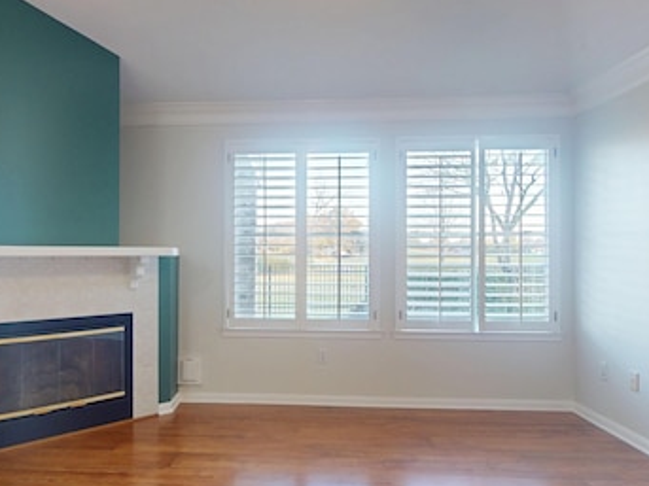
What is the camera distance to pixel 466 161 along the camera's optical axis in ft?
13.9

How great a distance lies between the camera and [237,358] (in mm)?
4183

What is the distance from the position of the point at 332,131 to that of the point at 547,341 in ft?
7.79

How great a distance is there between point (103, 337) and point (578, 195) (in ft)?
12.2

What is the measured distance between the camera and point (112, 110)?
3.57 m

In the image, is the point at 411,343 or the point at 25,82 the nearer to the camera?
the point at 25,82

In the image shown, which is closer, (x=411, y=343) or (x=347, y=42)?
(x=347, y=42)

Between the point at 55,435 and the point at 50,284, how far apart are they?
100 cm

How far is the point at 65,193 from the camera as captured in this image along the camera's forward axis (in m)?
3.26

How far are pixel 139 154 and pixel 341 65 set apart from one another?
6.02 feet

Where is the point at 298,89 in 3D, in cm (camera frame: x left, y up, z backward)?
(23, 119, -398)

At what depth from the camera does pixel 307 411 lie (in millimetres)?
3989

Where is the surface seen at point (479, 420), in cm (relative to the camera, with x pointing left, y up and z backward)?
(-111, -130, -391)

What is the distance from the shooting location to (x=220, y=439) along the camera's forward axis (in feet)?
10.7

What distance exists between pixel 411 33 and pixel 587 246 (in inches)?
81.0

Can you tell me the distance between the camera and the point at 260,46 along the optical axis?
3.46 meters

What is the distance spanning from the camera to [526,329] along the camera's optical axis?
4233 millimetres

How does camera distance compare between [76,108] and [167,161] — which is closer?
[76,108]

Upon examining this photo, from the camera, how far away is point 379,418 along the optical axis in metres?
3.86

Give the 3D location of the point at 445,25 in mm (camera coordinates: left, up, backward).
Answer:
(-732, 1362, -3333)

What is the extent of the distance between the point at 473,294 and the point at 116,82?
3185 millimetres
